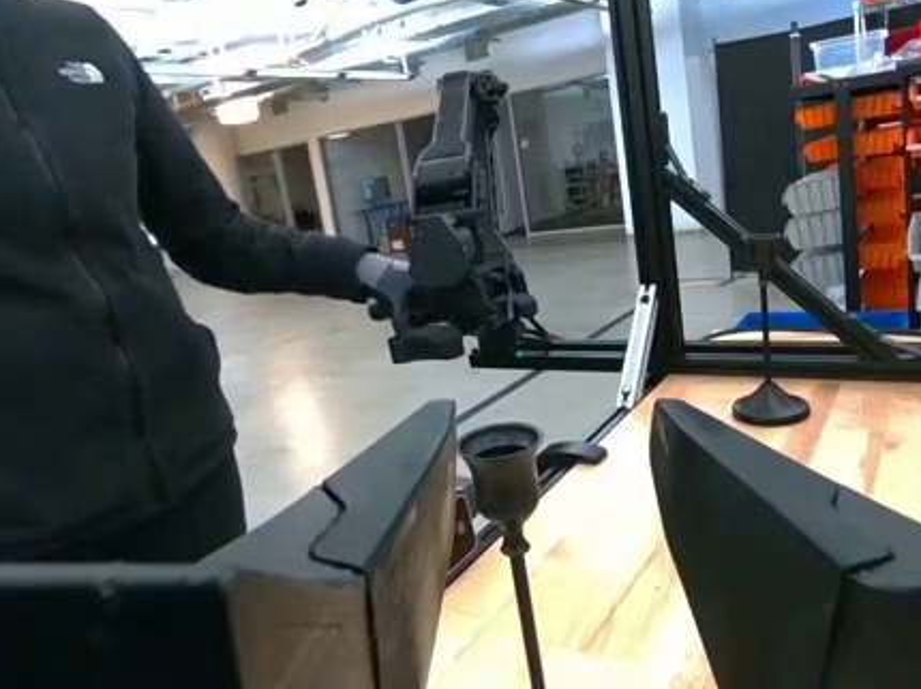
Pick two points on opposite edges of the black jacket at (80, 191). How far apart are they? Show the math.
Real size ≈ 40.4 cm
Opposite edges: (80, 5), (80, 536)
Size in the image = 536 - 5 = 531 px
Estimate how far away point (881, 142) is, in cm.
223.1
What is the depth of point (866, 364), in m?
0.69
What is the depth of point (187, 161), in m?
0.66
